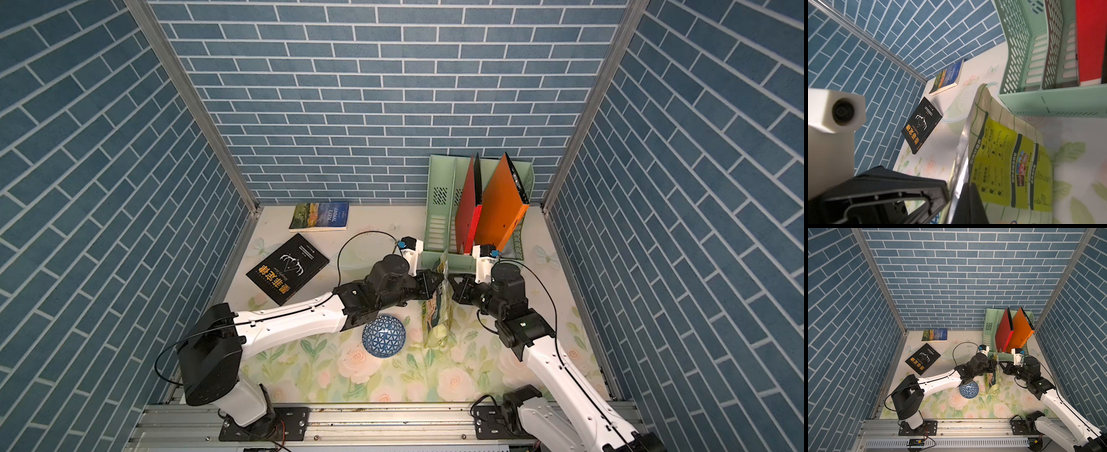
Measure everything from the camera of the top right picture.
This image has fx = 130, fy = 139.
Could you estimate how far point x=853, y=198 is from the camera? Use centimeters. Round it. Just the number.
10

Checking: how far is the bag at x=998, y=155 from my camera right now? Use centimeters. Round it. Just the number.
13

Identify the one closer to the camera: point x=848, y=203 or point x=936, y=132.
point x=848, y=203

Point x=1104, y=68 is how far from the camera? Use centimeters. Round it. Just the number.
16

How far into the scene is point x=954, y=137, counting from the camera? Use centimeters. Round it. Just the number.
45

